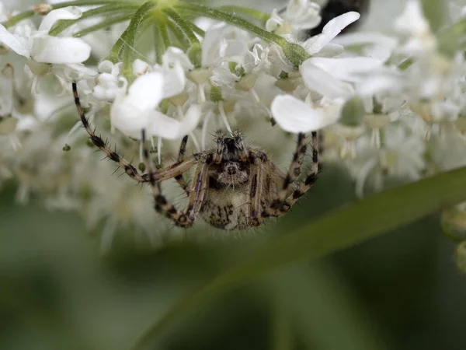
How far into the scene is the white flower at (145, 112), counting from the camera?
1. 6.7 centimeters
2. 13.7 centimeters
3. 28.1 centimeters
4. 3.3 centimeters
1. 6.7 centimeters
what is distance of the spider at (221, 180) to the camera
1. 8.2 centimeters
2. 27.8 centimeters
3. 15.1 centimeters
1. 8.2 centimeters
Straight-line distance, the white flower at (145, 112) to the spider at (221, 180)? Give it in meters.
0.016 meters.
